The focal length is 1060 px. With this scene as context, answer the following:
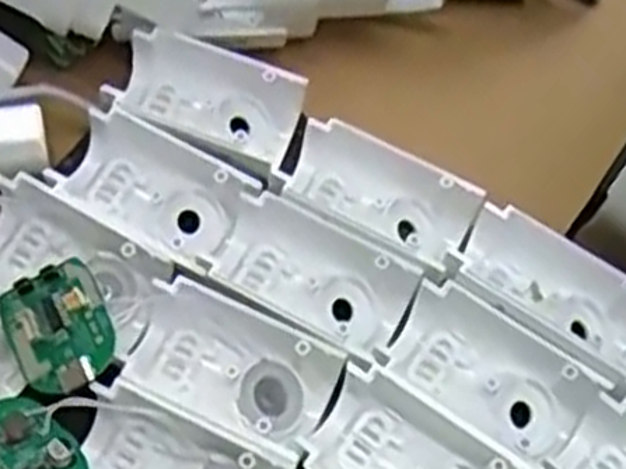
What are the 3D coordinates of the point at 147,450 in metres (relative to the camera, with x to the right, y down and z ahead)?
(-0.046, 0.060, 0.292)

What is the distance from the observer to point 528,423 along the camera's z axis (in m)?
0.30

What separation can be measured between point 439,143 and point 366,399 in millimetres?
126

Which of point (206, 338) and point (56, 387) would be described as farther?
point (206, 338)

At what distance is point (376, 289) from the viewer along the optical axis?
317mm

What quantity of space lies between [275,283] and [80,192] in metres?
0.07

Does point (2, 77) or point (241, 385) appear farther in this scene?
point (2, 77)

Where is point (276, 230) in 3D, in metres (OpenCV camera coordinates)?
(-0.011, -0.001, 0.322)

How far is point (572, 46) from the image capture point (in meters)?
0.40

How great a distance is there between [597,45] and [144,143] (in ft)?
0.58

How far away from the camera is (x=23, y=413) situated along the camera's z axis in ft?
0.91

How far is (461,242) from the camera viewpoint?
332mm

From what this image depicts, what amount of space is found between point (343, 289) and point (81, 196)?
0.08m

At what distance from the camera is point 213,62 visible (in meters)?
0.34

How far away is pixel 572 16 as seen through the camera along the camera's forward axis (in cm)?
40.1

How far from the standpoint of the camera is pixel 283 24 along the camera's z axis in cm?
35.8

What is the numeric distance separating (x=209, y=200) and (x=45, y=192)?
5.0 cm

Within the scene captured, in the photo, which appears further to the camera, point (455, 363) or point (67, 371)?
point (455, 363)

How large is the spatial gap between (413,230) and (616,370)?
7.2 cm

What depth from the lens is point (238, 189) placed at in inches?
12.44

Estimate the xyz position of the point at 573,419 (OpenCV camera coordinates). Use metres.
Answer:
(0.073, 0.052, 0.306)
